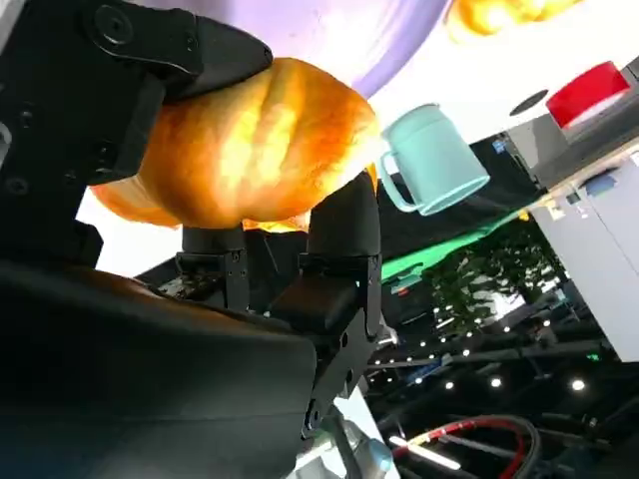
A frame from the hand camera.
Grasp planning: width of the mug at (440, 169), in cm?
Roughly 9.1 cm.
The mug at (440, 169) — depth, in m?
I'd estimate 0.381 m.
